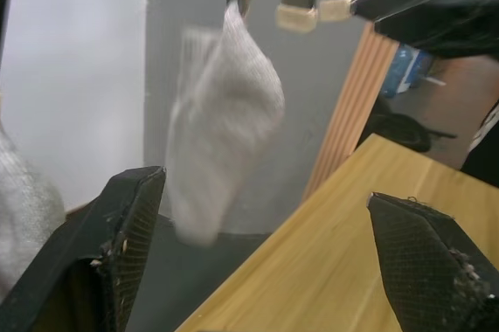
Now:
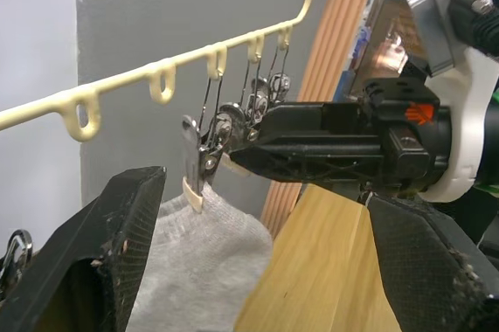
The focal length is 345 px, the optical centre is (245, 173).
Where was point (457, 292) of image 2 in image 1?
on the gripper
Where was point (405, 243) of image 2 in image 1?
on the gripper
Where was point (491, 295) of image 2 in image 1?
on the gripper
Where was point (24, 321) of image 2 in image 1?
on the gripper
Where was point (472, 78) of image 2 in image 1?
out of view
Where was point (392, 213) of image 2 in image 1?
on the gripper
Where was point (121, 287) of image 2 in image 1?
on the gripper
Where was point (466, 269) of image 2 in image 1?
on the gripper
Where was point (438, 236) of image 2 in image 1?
on the gripper
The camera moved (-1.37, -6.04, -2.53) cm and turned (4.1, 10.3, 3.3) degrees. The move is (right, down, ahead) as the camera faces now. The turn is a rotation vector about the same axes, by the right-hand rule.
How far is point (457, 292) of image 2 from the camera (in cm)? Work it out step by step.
Match in image 1: it moves with the camera, so can't triangulate
Estimated depth ≈ 6.6 cm
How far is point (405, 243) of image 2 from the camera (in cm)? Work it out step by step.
Match in image 1: it moves with the camera, so can't triangulate
Estimated depth ≈ 8.4 cm
